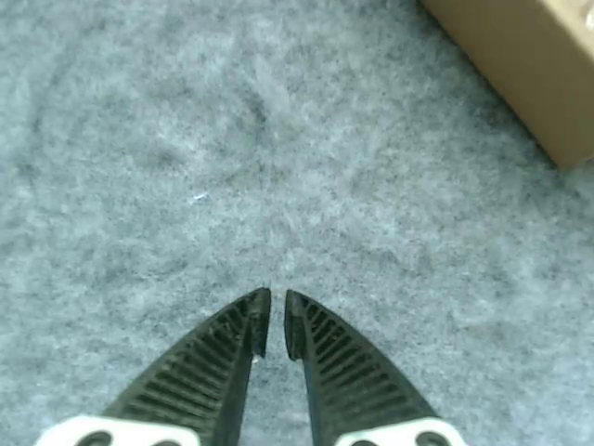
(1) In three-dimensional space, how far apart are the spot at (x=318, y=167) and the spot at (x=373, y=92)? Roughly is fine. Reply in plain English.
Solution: A straight line from the spot at (x=318, y=167) to the spot at (x=373, y=92) would be 3 cm long.
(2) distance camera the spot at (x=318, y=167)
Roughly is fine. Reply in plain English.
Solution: The camera is separated from the spot at (x=318, y=167) by 15 cm.
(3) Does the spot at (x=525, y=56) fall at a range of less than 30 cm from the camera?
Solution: Yes
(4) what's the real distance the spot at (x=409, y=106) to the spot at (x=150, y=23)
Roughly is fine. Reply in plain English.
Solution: Going straight from the spot at (x=409, y=106) to the spot at (x=150, y=23) covers 10 cm.
